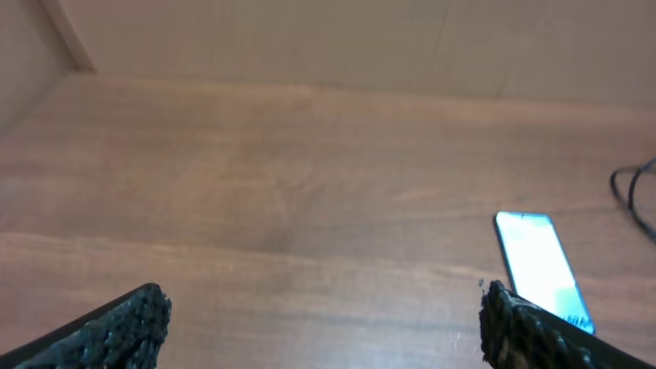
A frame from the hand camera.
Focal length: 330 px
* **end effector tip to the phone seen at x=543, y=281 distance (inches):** 16.3
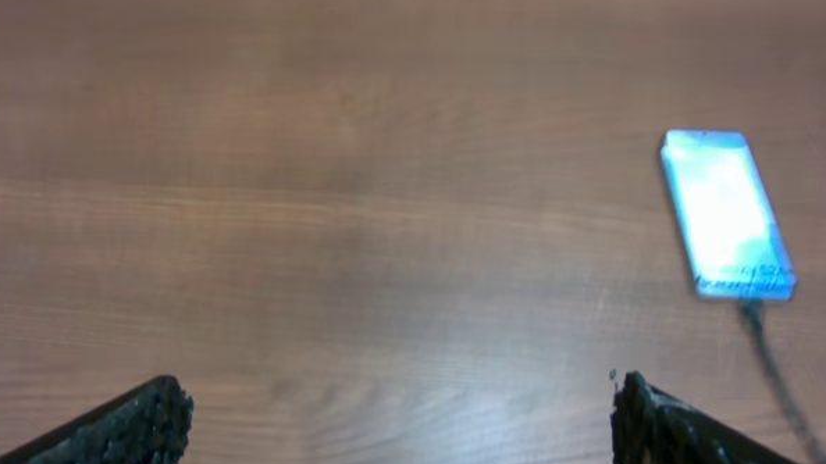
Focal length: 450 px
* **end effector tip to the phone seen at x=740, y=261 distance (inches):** 15.1
